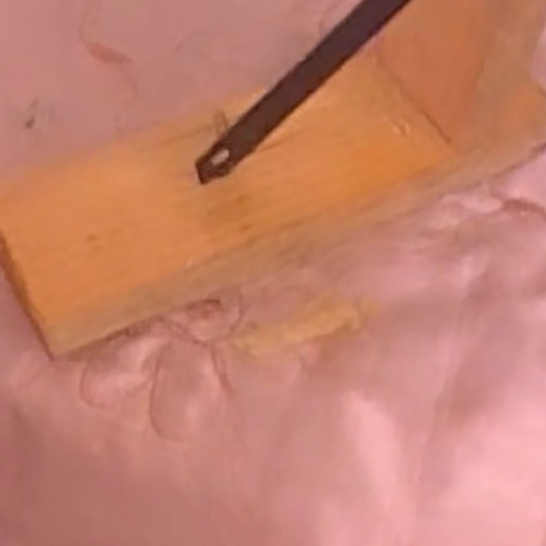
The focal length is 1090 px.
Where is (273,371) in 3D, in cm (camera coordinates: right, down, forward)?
(0.0, 2.4, 26.9)

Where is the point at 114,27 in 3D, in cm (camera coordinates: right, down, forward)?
(-5.0, -7.7, 33.9)

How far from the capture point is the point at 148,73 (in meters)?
0.33

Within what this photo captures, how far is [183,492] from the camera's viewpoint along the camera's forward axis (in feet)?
0.85

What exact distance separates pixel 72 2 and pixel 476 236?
147 mm

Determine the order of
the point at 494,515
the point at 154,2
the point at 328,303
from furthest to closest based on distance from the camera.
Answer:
the point at 154,2, the point at 328,303, the point at 494,515

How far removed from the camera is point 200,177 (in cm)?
27.5

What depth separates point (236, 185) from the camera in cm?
28.1

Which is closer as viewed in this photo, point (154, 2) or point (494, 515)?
point (494, 515)

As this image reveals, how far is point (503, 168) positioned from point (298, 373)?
9.6cm

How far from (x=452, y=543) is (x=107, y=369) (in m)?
0.09

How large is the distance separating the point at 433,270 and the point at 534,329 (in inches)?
1.28

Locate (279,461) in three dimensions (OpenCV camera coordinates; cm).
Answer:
(0.2, 4.4, 25.7)

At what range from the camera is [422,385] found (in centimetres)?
27.0

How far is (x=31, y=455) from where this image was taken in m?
0.28

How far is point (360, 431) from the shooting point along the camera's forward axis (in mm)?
263

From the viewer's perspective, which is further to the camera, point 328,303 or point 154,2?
point 154,2

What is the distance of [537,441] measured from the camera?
0.26m

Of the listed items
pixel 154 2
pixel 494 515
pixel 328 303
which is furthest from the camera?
pixel 154 2

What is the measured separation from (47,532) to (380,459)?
0.358 feet

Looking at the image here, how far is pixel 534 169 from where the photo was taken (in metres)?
0.32

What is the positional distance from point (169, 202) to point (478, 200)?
9.4cm
